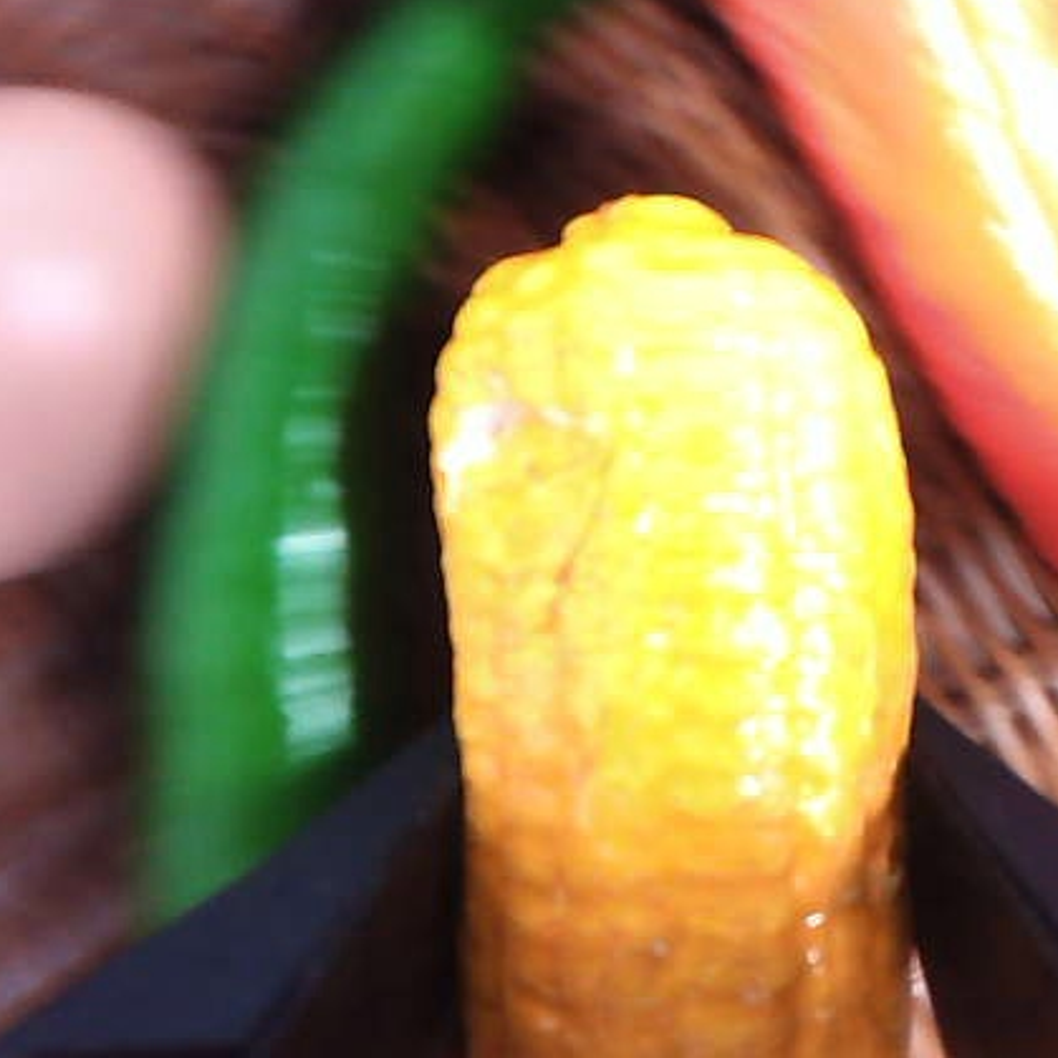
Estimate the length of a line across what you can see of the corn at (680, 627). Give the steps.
Real span ≈ 4.1 cm
Opposite edges: (451, 632), (916, 623)
Apparent span = √((916 - 451)² + (632 - 623)²) = 465 px
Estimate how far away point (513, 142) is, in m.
0.153
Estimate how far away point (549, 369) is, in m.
0.094
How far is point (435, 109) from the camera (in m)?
0.136
